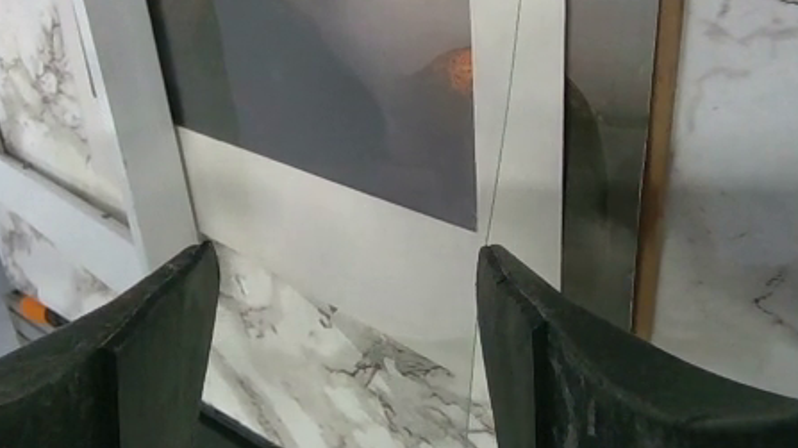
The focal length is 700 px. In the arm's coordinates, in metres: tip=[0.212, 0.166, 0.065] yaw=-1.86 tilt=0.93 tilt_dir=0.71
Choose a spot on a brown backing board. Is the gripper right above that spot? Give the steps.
Brown backing board: pixel (673, 0)
Where the gripper would land: (494, 189)
Offset right in the picture ≈ 0.039 m
Offset up in the picture ≈ 0.052 m
Picture right, in the arm's axes = (cos(yaw), sin(yaw)) = (cos(-1.86), sin(-1.86)) = (-0.285, -0.958)
Picture up, in the arm's axes = (-sin(yaw), cos(yaw)) = (0.958, -0.285)
Move = offset right × picture right + offset up × picture up = 0.039 × (-0.285, -0.958) + 0.052 × (0.958, -0.285) = (0.039, -0.052) m
Goal = tip + move = (0.212, 0.166) + (0.039, -0.052) = (0.251, 0.114) m
Length of the move = √(0.039² + (-0.052)²) = 0.065 m
Lined up (within 0.02 m)? 0.065 ≥ 0.02, so no
